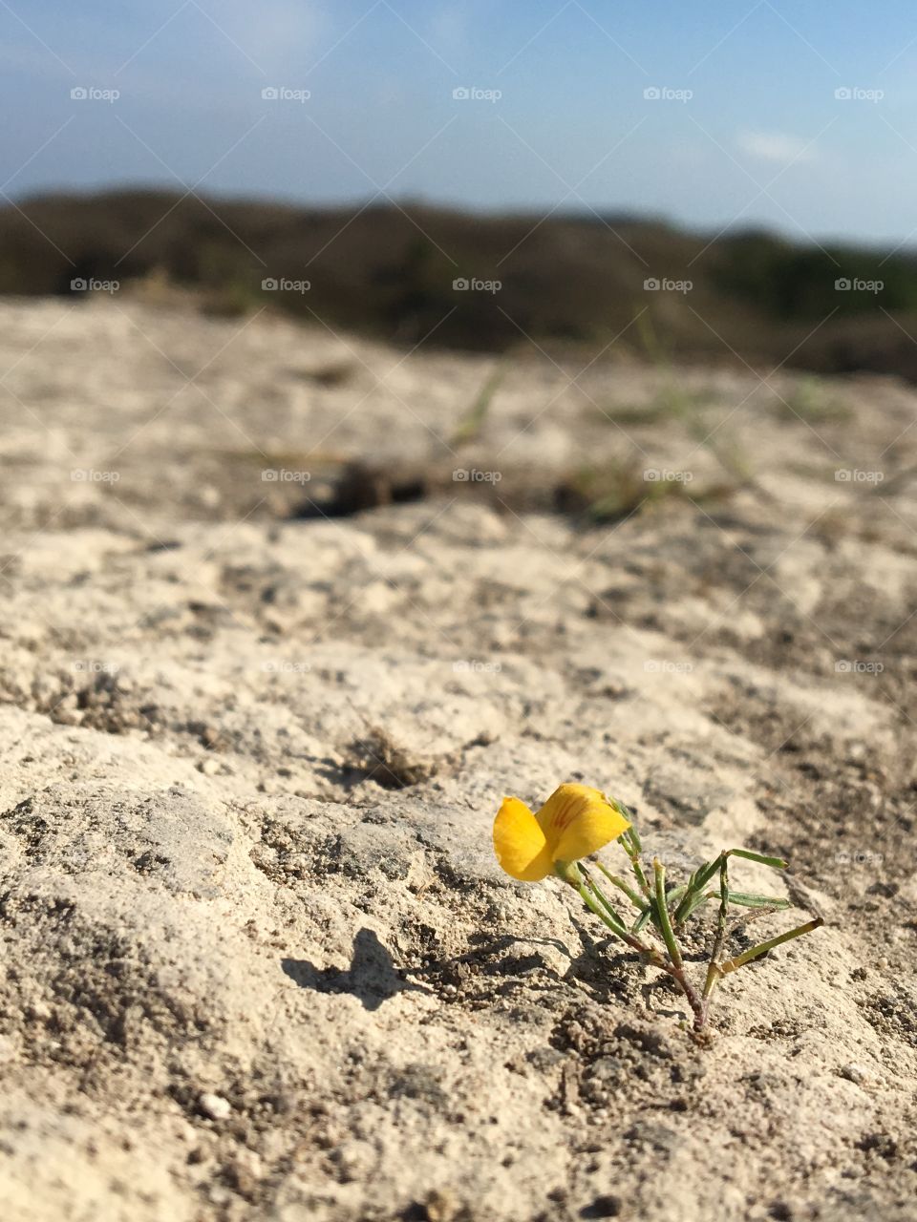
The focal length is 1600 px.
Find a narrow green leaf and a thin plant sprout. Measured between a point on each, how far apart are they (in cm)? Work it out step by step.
Narrow green leaf: pixel (665, 915), depth ≈ 17.2 cm
Thin plant sprout: pixel (646, 890), depth ≈ 17.5 cm
Difference in the image plane ≈ 0.3 cm
Depth difference = 17.5 - 17.2 = 0.3 cm
Straight-line distance = √(difference in the image plane² + depth difference²) = √(0.3² + 0.3²) = 0.4 cm
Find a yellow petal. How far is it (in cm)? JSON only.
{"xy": [579, 821], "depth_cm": 17.0}
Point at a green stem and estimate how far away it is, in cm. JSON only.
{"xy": [720, 930], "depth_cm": 17.3}
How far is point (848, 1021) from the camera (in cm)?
17.8
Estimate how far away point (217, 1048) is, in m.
0.159
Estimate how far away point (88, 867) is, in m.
0.177
